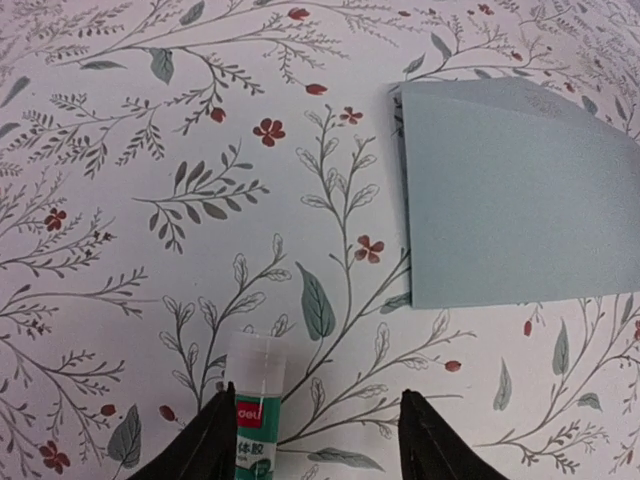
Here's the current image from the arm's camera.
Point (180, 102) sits 174 millimetres from the camera.
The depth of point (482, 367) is 145 millimetres.
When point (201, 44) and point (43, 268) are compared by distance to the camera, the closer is point (43, 268).
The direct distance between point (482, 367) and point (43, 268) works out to 230 millimetres.
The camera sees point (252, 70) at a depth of 184 millimetres.
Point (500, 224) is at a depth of 168 millimetres.
